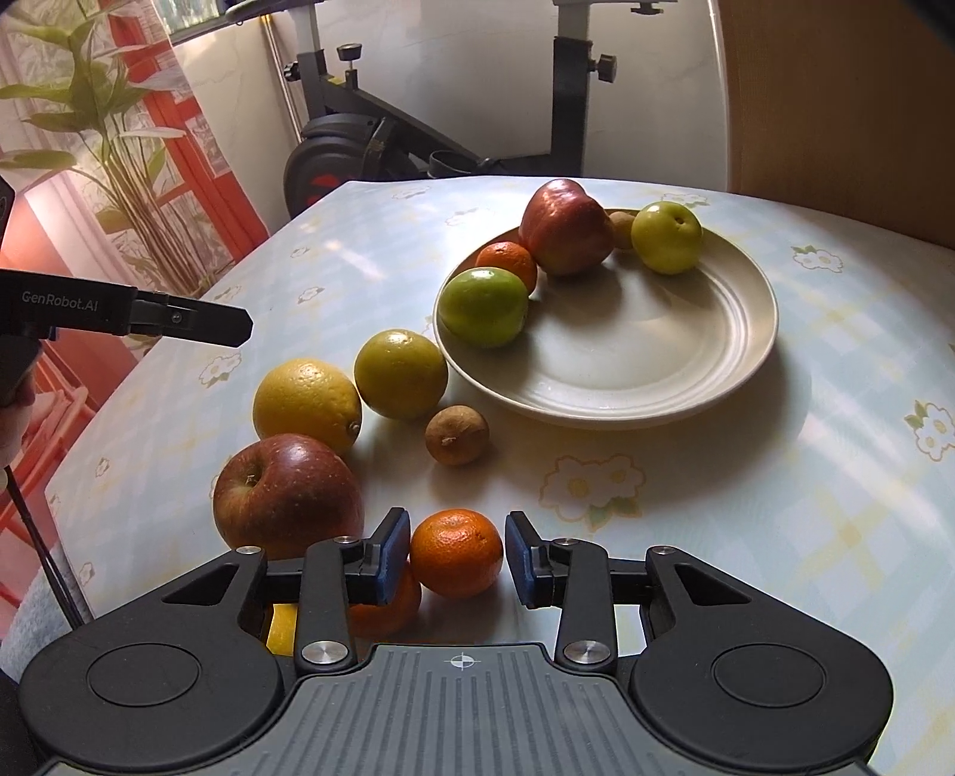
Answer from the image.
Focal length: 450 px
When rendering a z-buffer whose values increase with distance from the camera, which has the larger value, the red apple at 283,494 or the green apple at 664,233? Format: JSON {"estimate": "the green apple"}
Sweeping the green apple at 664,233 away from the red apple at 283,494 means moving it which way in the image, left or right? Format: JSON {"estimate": "right"}
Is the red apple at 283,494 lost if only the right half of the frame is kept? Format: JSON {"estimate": "yes"}
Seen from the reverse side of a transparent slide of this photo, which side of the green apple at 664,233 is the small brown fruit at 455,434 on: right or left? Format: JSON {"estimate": "right"}
